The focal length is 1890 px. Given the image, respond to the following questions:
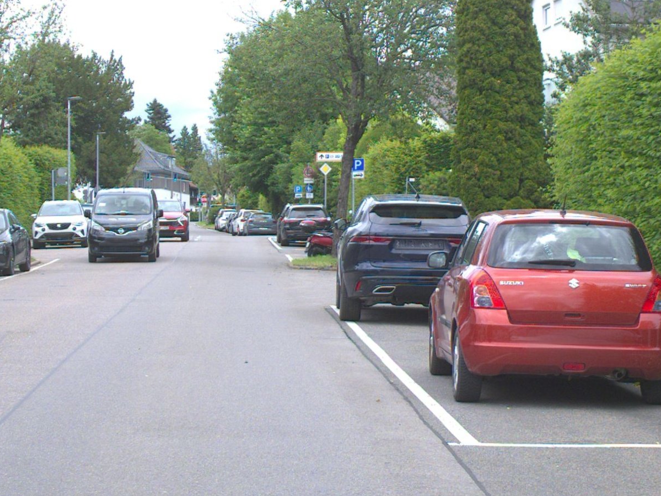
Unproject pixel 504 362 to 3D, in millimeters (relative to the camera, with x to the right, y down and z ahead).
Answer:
(1286, 841, 14067)

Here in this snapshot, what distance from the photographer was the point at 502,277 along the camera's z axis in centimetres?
1437

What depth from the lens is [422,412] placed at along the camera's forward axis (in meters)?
13.9

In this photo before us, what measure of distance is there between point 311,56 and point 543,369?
3427 centimetres

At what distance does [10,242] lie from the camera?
1540 inches

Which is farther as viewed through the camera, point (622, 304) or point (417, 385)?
point (417, 385)

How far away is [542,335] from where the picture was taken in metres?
14.1

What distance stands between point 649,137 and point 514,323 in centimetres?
801

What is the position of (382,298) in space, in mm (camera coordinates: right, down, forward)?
(668, 641, 24216)

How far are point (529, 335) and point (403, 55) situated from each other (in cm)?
3441

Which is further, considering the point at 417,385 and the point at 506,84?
the point at 506,84

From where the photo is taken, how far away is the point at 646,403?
1497 cm

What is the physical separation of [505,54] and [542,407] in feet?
93.9

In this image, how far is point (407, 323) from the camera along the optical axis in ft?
78.8

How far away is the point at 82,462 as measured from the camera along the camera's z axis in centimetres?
1107

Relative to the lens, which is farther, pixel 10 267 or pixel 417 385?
pixel 10 267

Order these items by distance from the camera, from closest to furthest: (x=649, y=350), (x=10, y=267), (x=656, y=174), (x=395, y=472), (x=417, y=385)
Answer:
(x=395, y=472), (x=649, y=350), (x=417, y=385), (x=656, y=174), (x=10, y=267)

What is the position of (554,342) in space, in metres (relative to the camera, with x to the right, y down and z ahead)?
(1.63, 0.68, 13.81)

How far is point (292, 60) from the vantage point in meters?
46.5

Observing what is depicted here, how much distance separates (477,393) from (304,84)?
1286 inches

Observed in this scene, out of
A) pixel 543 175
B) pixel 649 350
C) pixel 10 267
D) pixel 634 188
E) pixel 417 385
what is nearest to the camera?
pixel 649 350

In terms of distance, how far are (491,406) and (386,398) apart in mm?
886

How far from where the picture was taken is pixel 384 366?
1781 centimetres
